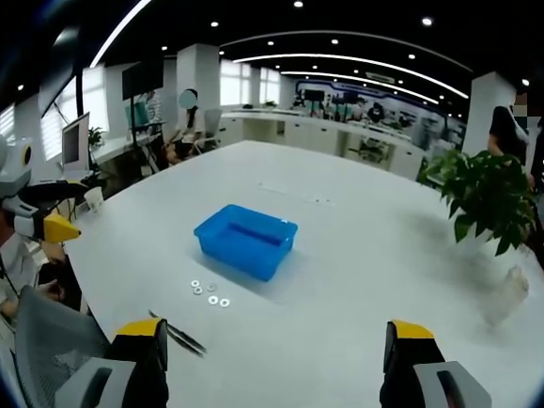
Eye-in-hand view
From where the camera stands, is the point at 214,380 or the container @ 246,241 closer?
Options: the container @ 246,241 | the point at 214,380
the point at 214,380
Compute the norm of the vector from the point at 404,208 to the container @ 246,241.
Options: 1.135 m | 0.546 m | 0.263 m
0.546 m
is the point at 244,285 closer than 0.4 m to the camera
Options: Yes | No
Yes
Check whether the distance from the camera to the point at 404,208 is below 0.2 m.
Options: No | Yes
No
